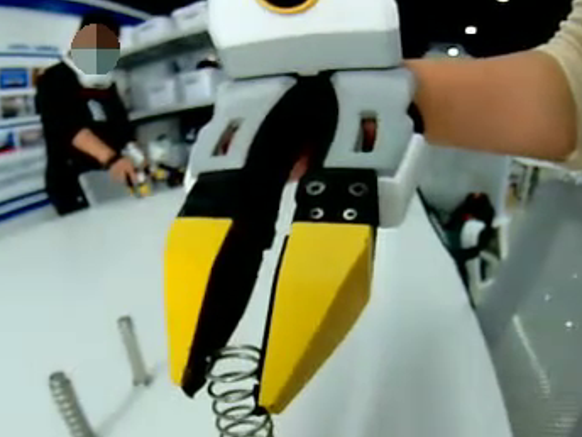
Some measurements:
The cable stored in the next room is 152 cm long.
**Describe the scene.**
A gripper with yellow and black jaws is held over a white table, with a person's arm visible beside it. Metal coil springs are on the table. In the background, another person in dark clothing stands near shelves with white bins.

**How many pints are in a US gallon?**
There are 8 pints in a US gallon.

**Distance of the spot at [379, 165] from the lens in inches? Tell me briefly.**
I'd estimate 4.0 in.

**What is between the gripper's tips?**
A metal coil spring.

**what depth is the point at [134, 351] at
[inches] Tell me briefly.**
I'd estimate 8.9 in.

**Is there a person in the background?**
Yes, a person in dark clothing is standing in the background.

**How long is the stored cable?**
The stored cable is 152 cm long.

